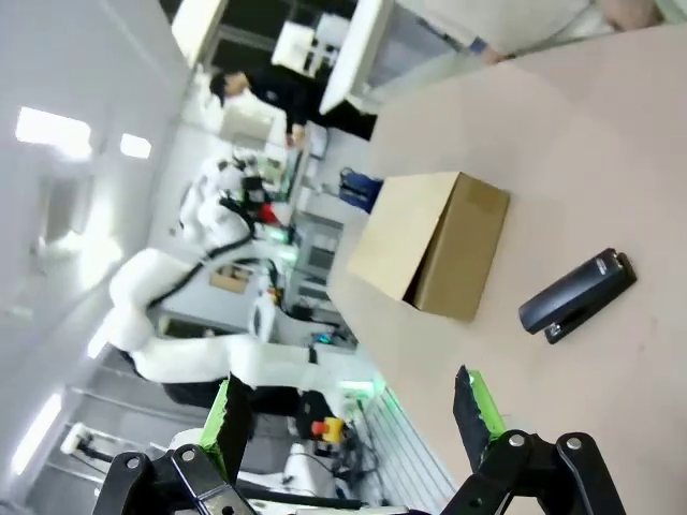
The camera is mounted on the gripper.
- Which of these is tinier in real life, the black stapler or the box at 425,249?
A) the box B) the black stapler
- B
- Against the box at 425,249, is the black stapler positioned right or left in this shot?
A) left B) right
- B
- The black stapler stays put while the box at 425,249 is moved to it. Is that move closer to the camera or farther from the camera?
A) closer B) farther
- A
